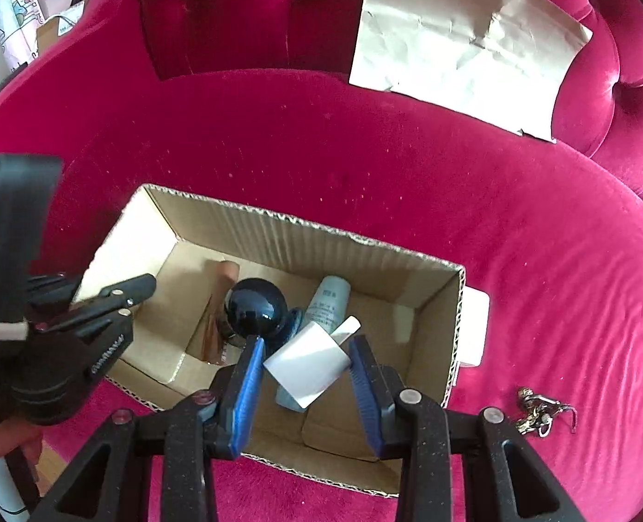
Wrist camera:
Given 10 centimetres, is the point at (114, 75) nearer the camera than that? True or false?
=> false
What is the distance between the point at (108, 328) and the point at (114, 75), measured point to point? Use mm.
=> 475 millimetres
